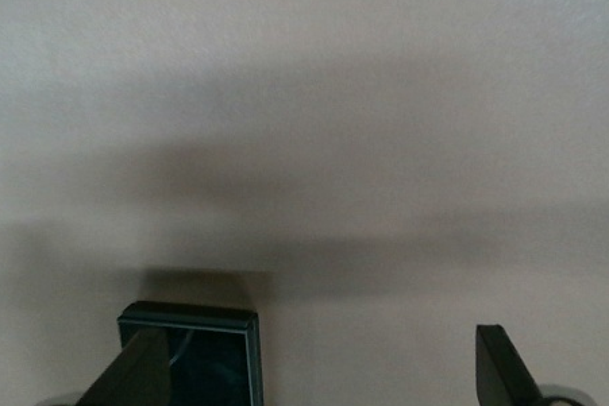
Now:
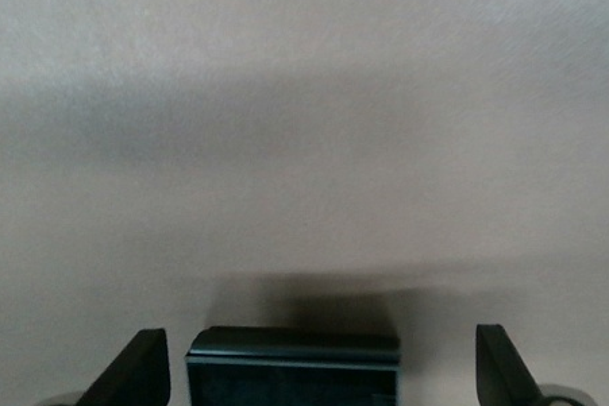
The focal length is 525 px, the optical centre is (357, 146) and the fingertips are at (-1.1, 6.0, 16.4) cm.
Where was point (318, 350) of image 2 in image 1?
[200, 318]
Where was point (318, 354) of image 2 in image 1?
[199, 321]
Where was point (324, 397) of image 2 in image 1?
[202, 350]
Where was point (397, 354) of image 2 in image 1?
[250, 323]
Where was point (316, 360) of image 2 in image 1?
[197, 325]
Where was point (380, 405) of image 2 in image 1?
[234, 357]
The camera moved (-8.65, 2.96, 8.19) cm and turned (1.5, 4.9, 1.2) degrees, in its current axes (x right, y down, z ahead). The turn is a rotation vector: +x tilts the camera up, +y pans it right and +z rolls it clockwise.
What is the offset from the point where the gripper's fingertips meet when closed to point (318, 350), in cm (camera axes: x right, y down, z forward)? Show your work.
Same point in image 1: (200, 318)
Lens distortion: small
Without the rotation = (200, 318) rotated by (-1.5, -4.9, -1.2) degrees = (152, 343)
Disparity in x = 152 − 318 = -166 px
Pixels from centre = 152 − 357 = -205 px
Depth = (focal length × move right − pixels from centre × move ahead) ÷ disparity = (525 × (-8.65) − (-205) × 8.19) ÷ (-166) = (-4541.25 − (-1678.95)) ÷ (-166) = -2862.3 ÷ (-166) = 17.2 cm
Right of the camera = (x − centre x) × depth ÷ focal length = (318 − 357) × 17.2 ÷ 525 = -1.3 cm
Down from the camera = (y − centre y) × depth ÷ focal length = (350 − 146) × 17.2 ÷ 525 = 6.7 cm
From the fingertips = (right, down, depth) − fingertips = (-1.3, 6.7, 17.2) − (-1.1, 6.0, 16.4) = (-0.2, 0.7, 0.8) cm
Between the fingers? maybe
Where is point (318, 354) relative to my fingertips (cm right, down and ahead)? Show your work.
Same point in image 1: (199, 321)
Lens distortion: small
Without the rotation = (199, 321) rotated by (-1.5, -4.9, -1.2) degrees = (151, 346)
Disparity in x = 151 − 318 = -167 px
Pixels from centre = 151 − 357 = -206 px
Depth = (focal length × move right − pixels from centre × move ahead) ÷ disparity = (525 × (-8.65) − (-206) × 8.19) ÷ (-167) = (-4541.25 − (-1687.14)) ÷ (-167) = -2854.11 ÷ (-167) = 17.1 cm
Right of the camera = (x − centre x) × depth ÷ focal length = (318 − 357) × 17.1 ÷ 525 = -1.3 cm
Down from the camera = (y − centre y) × depth ÷ focal length = (354 − 146) × 17.1 ÷ 525 = 6.8 cm
From the fingertips = (right, down, depth) − fingertips = (-1.3, 6.8, 17.1) − (-1.1, 6.0, 16.4) = (-0.2, 0.8, 0.7) cm
Between the fingers? maybe
